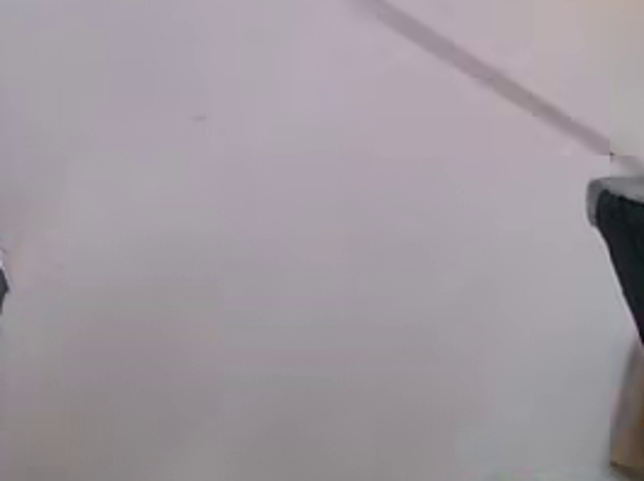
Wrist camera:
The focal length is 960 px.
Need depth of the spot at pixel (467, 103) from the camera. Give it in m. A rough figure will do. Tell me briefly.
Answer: The depth is 0.30 m.
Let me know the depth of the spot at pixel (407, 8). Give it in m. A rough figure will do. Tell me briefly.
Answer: The depth is 0.33 m.
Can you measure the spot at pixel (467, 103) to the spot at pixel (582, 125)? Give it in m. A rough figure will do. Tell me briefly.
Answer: Best guess: 0.04 m.
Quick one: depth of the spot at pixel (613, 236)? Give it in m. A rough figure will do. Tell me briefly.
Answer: The depth is 0.10 m.
